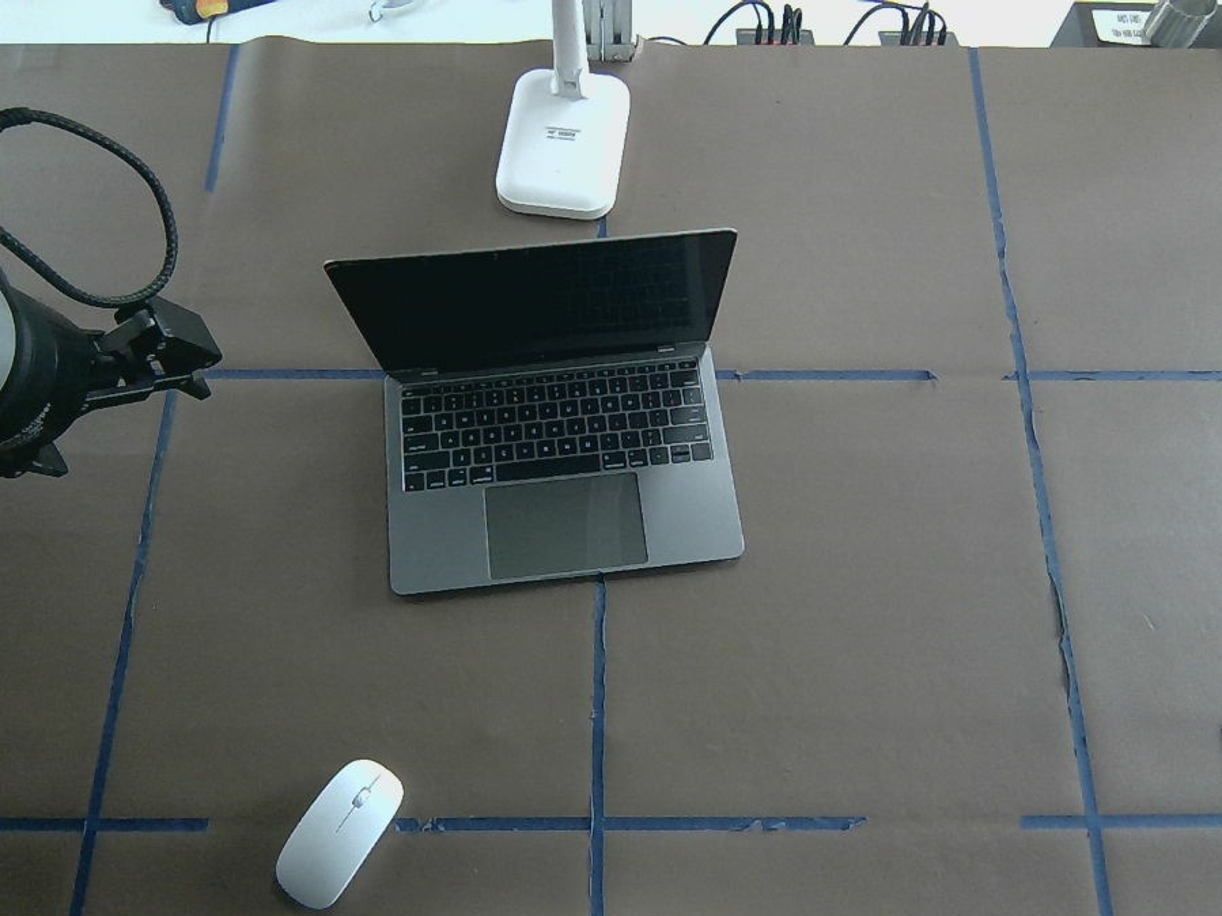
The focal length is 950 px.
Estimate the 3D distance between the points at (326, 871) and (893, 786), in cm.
44.8
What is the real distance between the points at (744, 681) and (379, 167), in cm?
63.3
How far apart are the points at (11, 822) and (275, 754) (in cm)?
20.7
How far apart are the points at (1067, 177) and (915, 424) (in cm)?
33.8
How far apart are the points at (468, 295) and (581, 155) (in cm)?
19.6
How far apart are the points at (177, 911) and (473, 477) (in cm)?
41.3
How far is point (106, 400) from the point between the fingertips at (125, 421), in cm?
8.9
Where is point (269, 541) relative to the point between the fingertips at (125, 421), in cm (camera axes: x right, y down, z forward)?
-1.9, 8.5, 27.7
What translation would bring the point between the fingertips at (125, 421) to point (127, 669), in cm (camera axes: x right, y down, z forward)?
-12.3, 19.0, 23.8
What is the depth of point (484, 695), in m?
0.793
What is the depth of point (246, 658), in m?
0.798
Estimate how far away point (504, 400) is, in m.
0.878
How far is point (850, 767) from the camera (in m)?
0.772
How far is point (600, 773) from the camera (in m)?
0.768
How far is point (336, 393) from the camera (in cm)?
89.0
